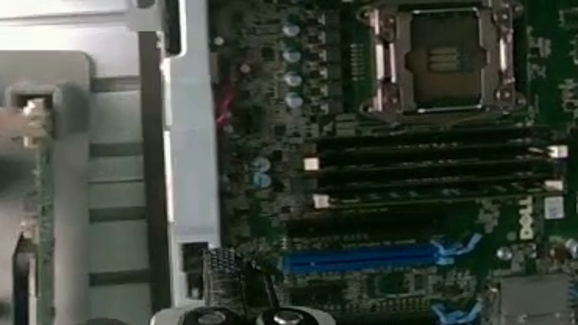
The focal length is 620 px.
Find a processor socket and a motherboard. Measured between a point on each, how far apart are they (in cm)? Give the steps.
Processor socket: at (441, 44), depth ≈ 36.4 cm
Motherboard: at (441, 75), depth ≈ 36.4 cm
Offset in the image plane ≈ 1.9 cm
Depth offset = 36.4 − 36.4 = 0.0 cm
Distance = √(offset in the image plane² + depth offset²) = √(1.9² + 0.0²) = 1.9 cm
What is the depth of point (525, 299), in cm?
36.7
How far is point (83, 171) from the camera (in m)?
0.372
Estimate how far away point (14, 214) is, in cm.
37.1
